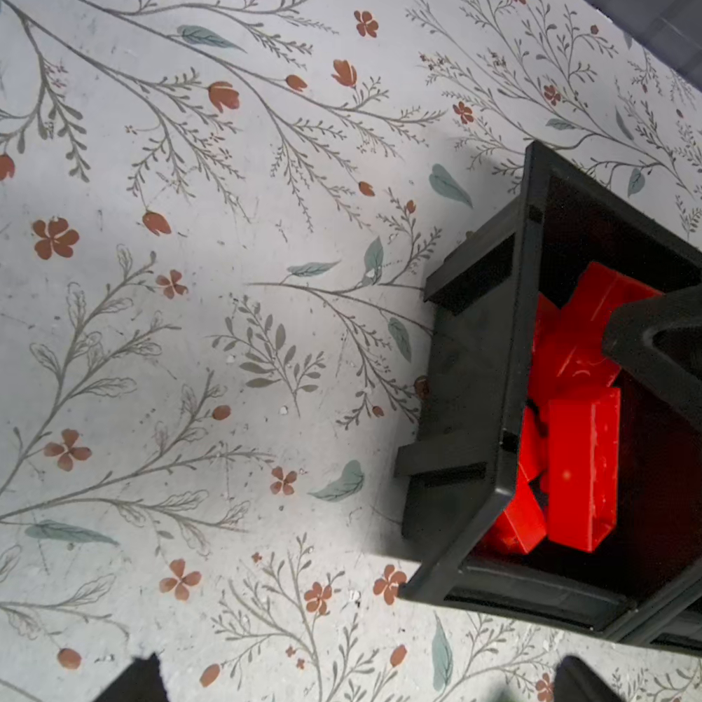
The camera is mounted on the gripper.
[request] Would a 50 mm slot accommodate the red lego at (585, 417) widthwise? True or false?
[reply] true
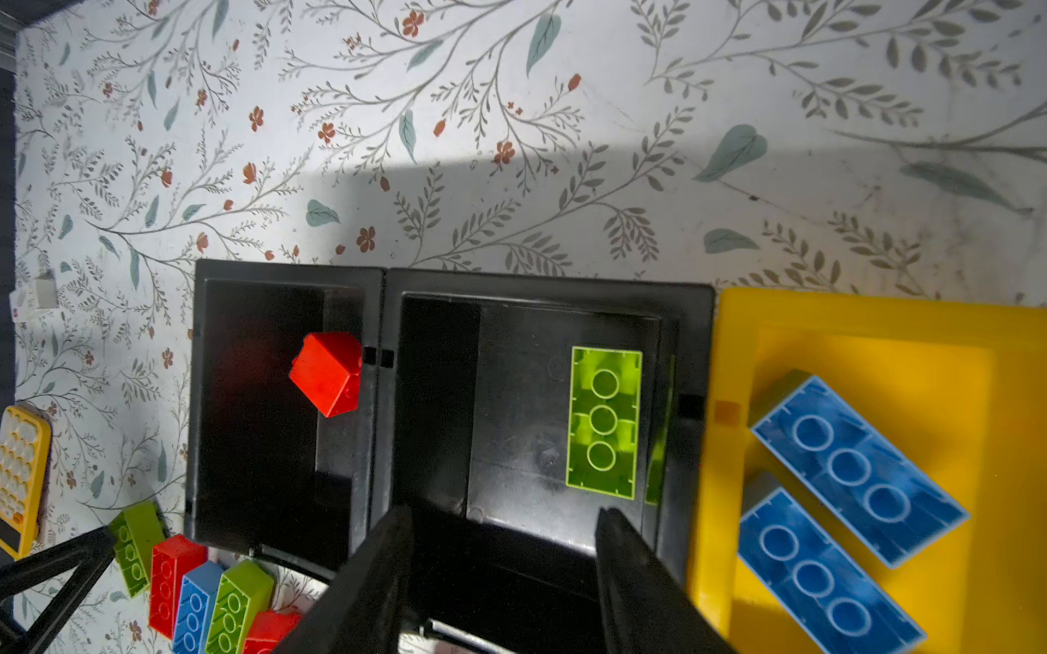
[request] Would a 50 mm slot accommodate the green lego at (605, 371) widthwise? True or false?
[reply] true
